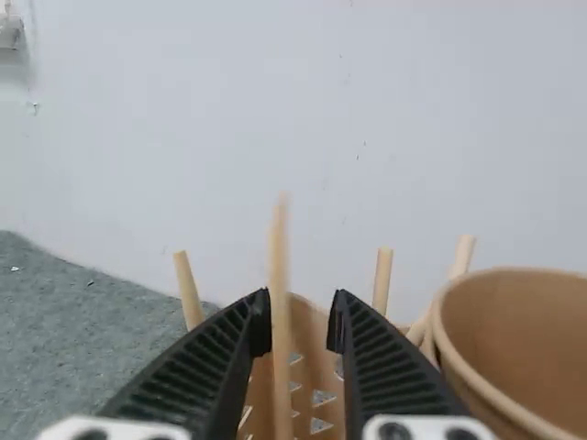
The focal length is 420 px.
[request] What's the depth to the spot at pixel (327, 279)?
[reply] Approximately 36 centimetres.
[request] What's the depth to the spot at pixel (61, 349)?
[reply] Approximately 38 centimetres.
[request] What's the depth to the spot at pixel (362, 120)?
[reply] Approximately 30 centimetres.
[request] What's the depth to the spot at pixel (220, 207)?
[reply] Approximately 37 centimetres.
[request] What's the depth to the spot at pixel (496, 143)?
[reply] Approximately 28 centimetres.
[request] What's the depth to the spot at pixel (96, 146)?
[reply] Approximately 40 centimetres.
